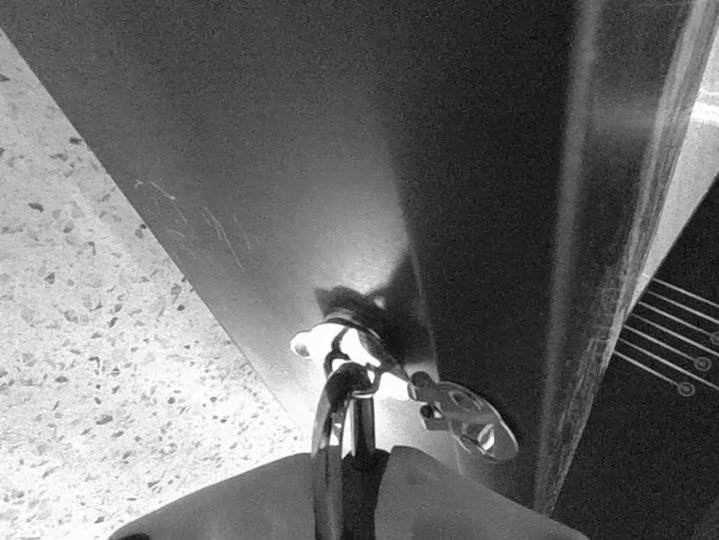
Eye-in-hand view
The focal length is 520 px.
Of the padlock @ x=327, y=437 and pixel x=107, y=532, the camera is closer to the padlock @ x=327, y=437.
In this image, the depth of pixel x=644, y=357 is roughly 67.5 cm.
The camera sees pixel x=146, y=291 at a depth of 13.4 cm.
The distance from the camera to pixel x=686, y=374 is 64.8 cm.
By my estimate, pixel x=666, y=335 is 67.4 cm from the camera.
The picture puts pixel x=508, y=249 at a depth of 5.8 cm.
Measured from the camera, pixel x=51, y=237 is 11.0 cm away.
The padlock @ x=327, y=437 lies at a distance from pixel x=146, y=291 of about 7.7 cm.
